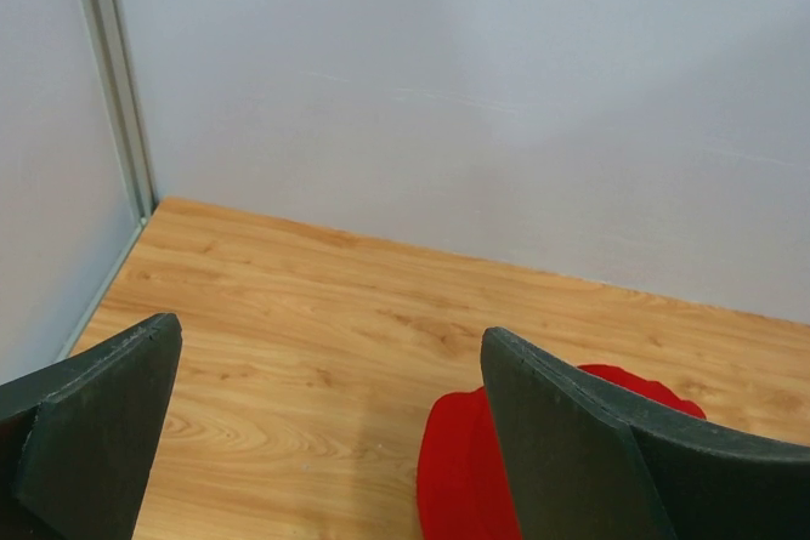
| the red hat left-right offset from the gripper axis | 9.9 centimetres to the right |
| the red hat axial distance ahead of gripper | 3.9 centimetres |
